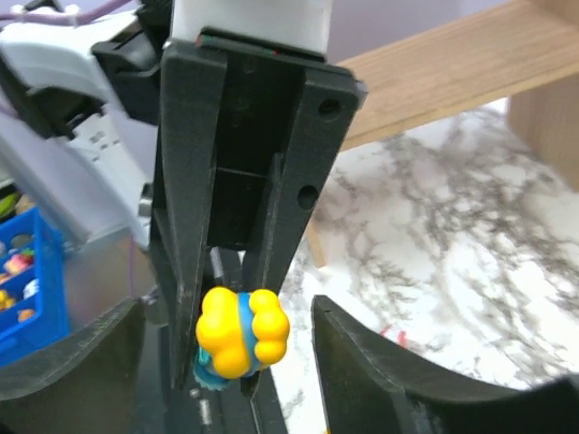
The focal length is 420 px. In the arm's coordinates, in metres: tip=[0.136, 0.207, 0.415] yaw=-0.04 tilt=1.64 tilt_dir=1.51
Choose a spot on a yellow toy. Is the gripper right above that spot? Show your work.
Yellow toy: pixel (243, 329)
Where the gripper would land: (227, 303)
Offset right in the image ~ 0.008 m
Offset up in the image ~ -0.016 m
Image right, in the arm's axes = (cos(yaw), sin(yaw)) = (cos(-0.04), sin(-0.04)) = (0.999, -0.040)
Image up, in the arm's axes = (-sin(yaw), cos(yaw)) = (0.040, 0.999)
Move = offset right * image right + offset up * image up = 0.008 * (0.999, -0.040) + (-0.016) * (0.040, 0.999) = (0.007, -0.016) m
Target = tip + move = (0.136, 0.207) + (0.007, -0.016) = (0.143, 0.191) m
Distance to move = sqrt(0.007**2 + (-0.016)**2) = 0.017 m
Lined up (within 0.02 m)? 0.017 < 0.02, so yes
